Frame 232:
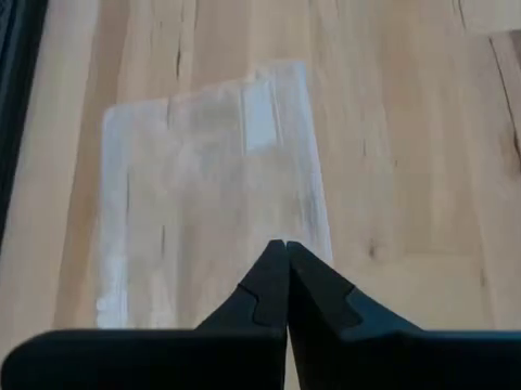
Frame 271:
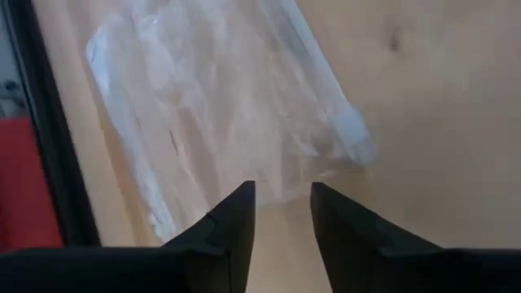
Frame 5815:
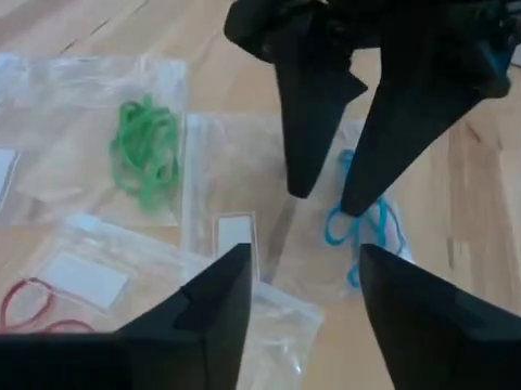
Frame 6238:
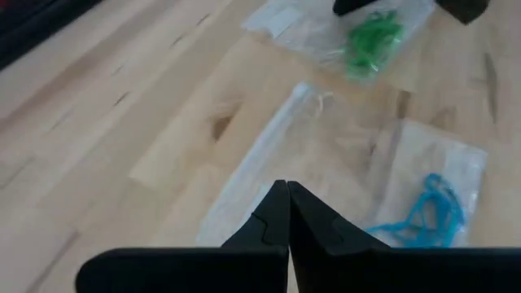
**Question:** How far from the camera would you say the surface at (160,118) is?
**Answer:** 221 millimetres

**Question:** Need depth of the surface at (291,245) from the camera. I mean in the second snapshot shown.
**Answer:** 126 millimetres

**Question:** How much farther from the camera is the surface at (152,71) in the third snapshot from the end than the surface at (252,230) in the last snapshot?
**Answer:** 104 millimetres

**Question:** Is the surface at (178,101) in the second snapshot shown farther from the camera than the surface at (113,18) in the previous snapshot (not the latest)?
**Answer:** no

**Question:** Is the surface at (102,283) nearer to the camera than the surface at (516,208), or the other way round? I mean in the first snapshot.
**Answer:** the surface at (516,208)

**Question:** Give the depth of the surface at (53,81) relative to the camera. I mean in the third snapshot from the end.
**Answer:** 246 millimetres

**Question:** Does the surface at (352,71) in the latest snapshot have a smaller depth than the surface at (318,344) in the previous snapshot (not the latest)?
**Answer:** no

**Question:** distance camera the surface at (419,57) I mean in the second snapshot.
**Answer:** 91 millimetres

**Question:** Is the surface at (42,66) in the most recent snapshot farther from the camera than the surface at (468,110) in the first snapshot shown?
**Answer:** yes

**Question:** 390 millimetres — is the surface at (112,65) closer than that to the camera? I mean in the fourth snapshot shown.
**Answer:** yes

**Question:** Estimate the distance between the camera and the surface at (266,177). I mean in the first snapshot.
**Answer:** 224 millimetres

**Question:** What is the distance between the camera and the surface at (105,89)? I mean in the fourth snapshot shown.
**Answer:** 238 millimetres

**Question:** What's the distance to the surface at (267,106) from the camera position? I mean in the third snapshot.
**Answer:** 313 millimetres

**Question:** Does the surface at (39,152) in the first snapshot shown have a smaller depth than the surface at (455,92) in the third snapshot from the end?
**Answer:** no

